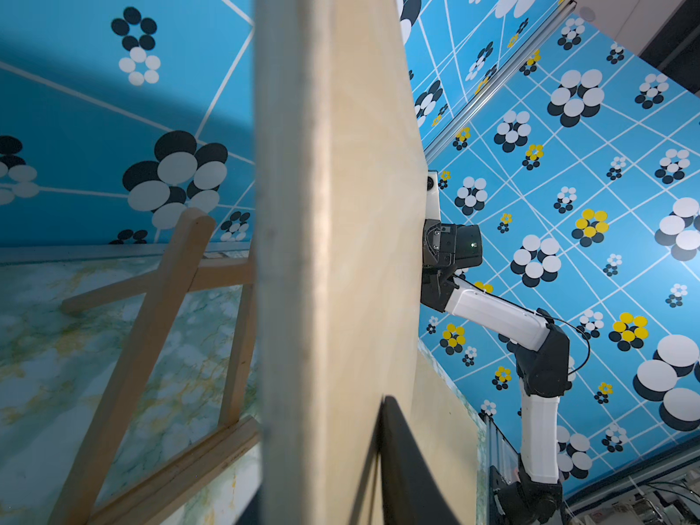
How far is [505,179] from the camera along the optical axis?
0.906 m

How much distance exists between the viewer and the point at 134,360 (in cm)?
19.6

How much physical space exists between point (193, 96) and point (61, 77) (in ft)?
0.412

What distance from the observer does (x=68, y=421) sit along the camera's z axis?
10.74 inches

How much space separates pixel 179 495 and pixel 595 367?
1.024m

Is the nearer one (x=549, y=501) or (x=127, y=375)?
(x=127, y=375)

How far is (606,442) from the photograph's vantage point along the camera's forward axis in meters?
0.862

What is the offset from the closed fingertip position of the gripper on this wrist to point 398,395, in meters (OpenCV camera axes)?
(0.023, 0.006, 0.029)

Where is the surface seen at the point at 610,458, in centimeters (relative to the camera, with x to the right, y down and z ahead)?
(71.7, 50.6, 86.1)

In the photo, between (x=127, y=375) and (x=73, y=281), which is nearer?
(x=127, y=375)

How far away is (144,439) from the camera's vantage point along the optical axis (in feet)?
1.007

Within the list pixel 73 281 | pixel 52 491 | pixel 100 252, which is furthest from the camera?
pixel 100 252

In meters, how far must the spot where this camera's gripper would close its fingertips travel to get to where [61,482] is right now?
0.310

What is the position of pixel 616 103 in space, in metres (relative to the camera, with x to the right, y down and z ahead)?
(0.702, -0.393, 0.777)

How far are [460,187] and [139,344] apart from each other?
3.153 ft

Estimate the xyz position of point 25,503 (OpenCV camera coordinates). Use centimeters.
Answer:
(-25.2, 17.4, 22.9)

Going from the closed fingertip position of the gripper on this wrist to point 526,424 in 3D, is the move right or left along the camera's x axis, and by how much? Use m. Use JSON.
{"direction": "right", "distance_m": 0.345}

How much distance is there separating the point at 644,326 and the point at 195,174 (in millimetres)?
1110

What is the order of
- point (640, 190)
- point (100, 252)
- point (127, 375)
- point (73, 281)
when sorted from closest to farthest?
1. point (127, 375)
2. point (73, 281)
3. point (100, 252)
4. point (640, 190)

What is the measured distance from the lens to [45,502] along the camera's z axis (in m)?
0.236

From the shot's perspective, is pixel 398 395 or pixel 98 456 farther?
pixel 98 456

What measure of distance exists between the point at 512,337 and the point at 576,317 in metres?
0.467

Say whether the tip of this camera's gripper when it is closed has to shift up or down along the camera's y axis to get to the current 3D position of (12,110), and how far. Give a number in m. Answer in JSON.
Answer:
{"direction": "up", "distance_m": 0.175}

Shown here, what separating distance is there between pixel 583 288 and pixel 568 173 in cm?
30.6

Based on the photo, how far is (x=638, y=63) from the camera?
75.0cm

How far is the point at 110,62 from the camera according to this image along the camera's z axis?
0.272 meters

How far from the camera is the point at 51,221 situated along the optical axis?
34.6 cm
